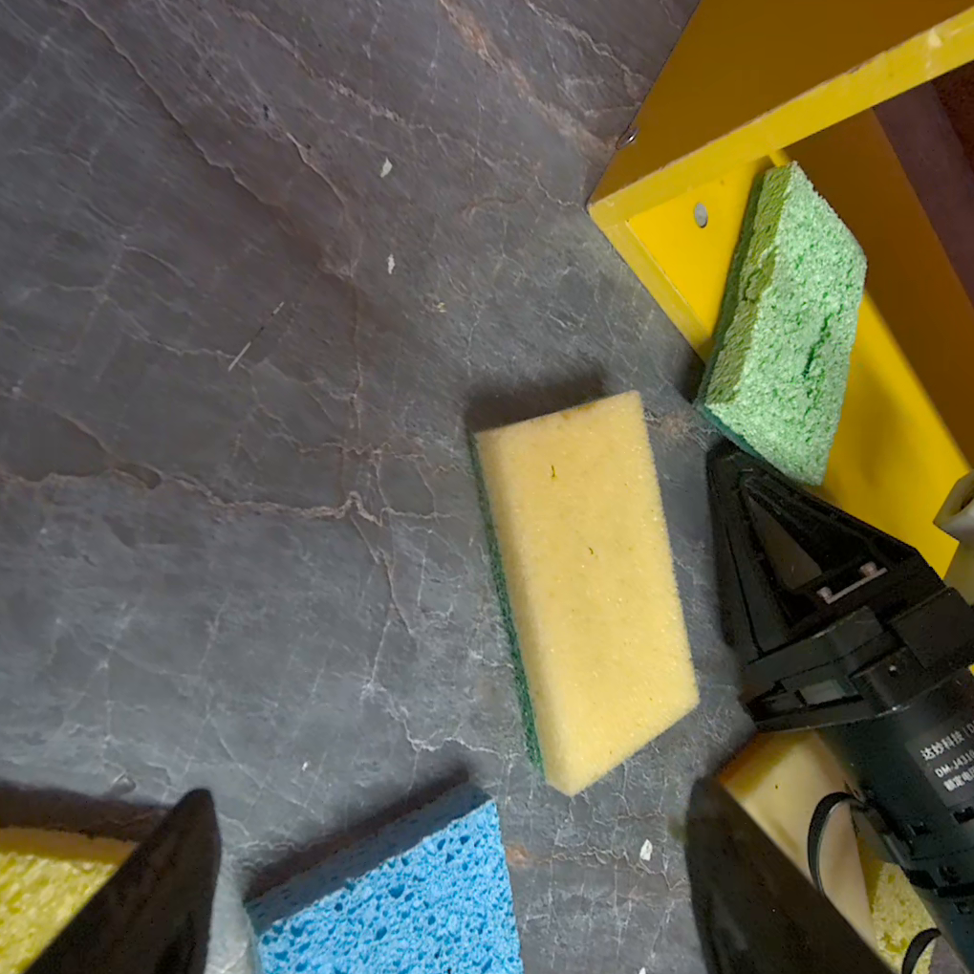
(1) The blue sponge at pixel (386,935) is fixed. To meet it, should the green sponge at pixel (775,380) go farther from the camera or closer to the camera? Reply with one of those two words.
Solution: closer
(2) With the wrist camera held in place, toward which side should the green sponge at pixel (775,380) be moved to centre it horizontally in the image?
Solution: left
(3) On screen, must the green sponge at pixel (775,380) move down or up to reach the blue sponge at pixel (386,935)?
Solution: down
